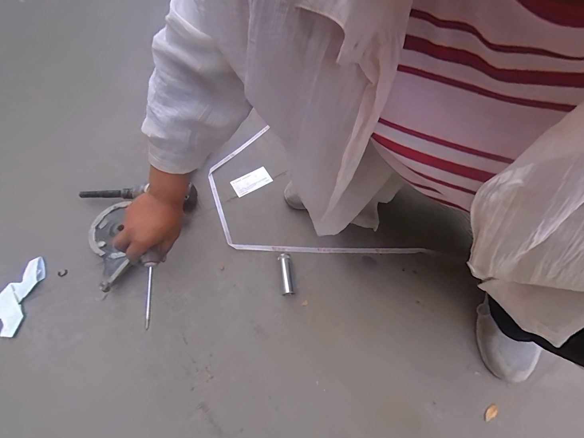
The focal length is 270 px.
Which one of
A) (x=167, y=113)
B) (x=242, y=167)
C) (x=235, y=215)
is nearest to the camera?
(x=167, y=113)

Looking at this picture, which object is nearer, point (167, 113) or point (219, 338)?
point (167, 113)

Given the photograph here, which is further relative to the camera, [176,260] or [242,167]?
[242,167]

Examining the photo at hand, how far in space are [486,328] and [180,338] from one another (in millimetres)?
546

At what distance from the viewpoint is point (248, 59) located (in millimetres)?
231

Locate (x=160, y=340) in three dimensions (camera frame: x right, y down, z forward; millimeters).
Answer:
(-234, 217, 486)

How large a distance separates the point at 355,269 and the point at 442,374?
23.0 cm

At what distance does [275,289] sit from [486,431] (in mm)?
412

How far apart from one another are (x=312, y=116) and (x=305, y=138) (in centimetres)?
3.2

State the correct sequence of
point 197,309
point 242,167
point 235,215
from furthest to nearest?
point 242,167 → point 235,215 → point 197,309

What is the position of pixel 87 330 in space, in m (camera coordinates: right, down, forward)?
(-0.374, 0.203, 0.499)

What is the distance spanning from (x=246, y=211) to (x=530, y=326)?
504 mm

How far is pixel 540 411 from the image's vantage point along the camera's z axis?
45.3 centimetres

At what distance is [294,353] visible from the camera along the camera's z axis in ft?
1.614

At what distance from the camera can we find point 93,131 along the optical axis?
0.648 meters

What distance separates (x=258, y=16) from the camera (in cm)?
20.1

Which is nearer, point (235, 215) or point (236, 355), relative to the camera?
point (236, 355)

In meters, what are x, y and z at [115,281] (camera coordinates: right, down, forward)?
(-0.327, 0.116, 0.505)

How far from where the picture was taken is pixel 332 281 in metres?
0.546

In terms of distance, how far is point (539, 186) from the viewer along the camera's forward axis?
0.167m

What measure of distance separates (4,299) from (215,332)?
40.0cm

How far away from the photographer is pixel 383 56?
18.6 centimetres

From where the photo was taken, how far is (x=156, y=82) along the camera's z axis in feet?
1.095
